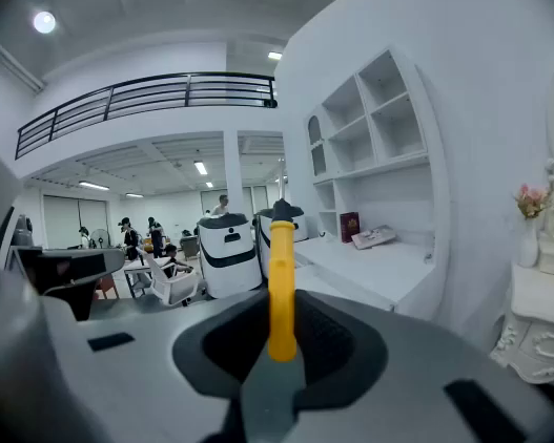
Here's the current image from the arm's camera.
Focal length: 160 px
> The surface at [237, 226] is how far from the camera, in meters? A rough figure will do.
1.6 m.
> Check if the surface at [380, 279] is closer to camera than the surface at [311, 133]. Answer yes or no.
yes
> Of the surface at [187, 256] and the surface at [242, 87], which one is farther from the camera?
Looks like the surface at [187, 256].
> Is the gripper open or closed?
It looks closed around a yellow and black object.
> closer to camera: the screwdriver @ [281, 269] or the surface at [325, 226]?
the screwdriver @ [281, 269]
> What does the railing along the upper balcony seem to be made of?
Black metal
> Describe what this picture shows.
A gripper holds a yellow and black object in a bright white room with built-in shelves, a balcony with a black railing, and people and white machines in the background.
